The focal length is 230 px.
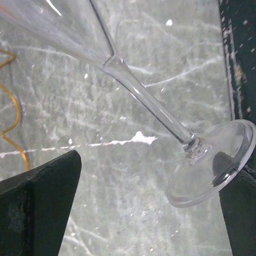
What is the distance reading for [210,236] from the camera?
270 mm

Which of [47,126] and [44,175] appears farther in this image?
[47,126]

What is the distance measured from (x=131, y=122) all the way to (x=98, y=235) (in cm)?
17.2

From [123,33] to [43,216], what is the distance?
0.330 m

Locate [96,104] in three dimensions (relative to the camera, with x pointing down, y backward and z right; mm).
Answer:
(-38, -377, -49)

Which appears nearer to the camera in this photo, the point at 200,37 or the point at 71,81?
the point at 200,37

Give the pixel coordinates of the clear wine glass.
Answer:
(144, 98)

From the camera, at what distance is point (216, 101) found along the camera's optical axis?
28.9 centimetres

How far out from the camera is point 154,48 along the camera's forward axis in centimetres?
34.3

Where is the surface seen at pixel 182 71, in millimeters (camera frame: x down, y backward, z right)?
(-80, -317, 77)

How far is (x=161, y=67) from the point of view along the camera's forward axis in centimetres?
33.3

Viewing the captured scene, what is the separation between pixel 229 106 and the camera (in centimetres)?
28.0

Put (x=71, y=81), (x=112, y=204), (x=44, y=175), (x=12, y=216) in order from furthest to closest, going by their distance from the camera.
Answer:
(x=71, y=81)
(x=112, y=204)
(x=44, y=175)
(x=12, y=216)

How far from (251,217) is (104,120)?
29.7 cm

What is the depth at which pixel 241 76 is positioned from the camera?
0.278 m

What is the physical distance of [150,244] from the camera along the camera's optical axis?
0.304 m

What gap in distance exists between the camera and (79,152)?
38.0 centimetres

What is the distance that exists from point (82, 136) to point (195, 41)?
22.4 centimetres
